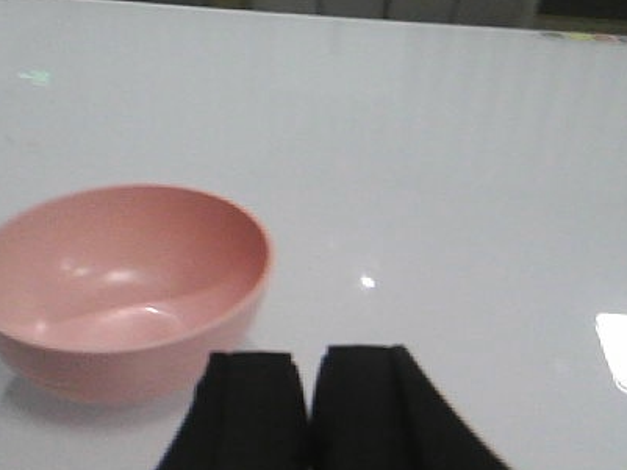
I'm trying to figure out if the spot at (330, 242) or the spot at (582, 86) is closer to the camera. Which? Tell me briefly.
The spot at (330, 242), by the look of it.
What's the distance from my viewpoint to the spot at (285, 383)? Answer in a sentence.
Its depth is about 11.1 centimeters.
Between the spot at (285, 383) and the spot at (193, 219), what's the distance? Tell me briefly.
Close to 30.0 centimeters.
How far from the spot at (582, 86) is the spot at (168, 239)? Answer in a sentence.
The distance is about 49.4 centimeters.
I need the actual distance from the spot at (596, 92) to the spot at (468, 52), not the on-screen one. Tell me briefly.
Roughly 14.3 centimeters.
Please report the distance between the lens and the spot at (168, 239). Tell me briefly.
About 40.5 centimeters.
